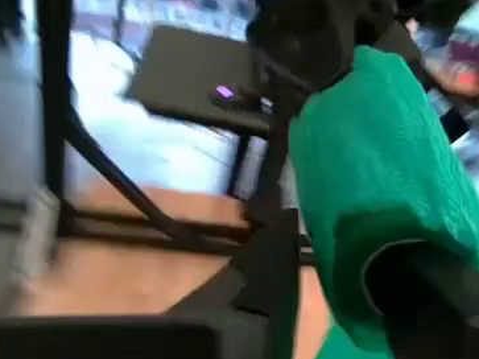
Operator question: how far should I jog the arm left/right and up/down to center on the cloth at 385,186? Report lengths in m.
Right: 0.007 metres; up: 0.019 metres.

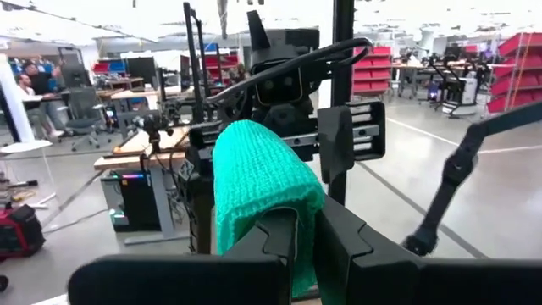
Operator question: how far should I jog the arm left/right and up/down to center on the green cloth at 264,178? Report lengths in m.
Left: 0.013 metres; up: 0.017 metres.

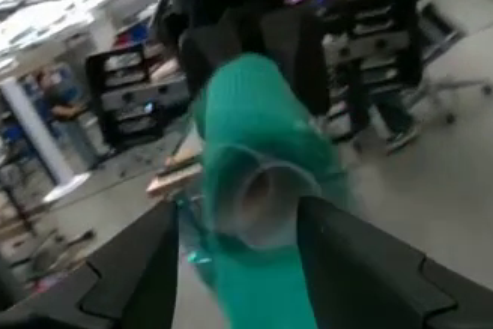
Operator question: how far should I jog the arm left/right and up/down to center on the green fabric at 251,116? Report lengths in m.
Right: 0.004 metres; up: 0.017 metres.

